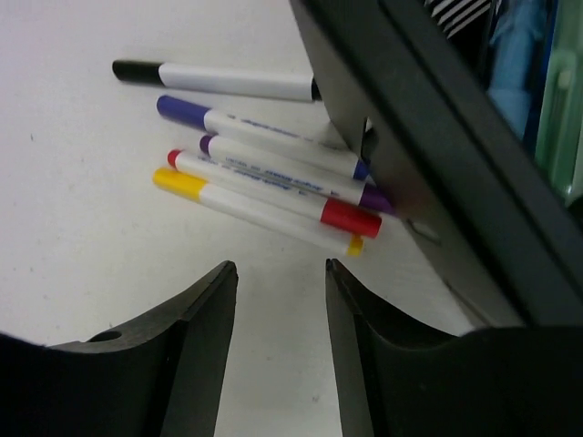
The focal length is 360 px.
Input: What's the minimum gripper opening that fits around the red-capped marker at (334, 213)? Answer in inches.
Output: 0.5 inches
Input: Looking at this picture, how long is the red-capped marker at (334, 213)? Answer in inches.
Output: 4.9 inches
